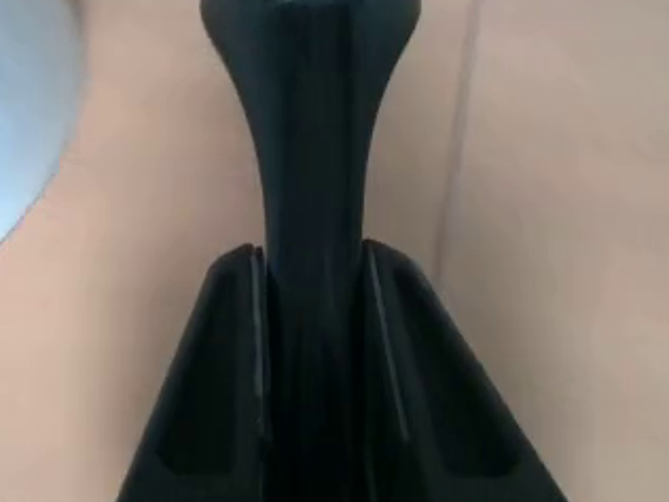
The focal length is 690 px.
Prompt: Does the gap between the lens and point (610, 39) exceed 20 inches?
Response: nope

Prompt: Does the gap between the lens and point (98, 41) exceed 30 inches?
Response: nope

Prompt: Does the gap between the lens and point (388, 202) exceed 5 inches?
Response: yep

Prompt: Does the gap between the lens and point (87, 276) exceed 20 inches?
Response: nope

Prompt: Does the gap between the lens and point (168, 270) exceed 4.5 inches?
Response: yep

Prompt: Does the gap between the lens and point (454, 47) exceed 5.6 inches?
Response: yep

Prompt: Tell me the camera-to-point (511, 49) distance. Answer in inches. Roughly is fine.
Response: 11 inches or so.

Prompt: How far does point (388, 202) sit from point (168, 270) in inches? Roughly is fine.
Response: Around 3 inches.

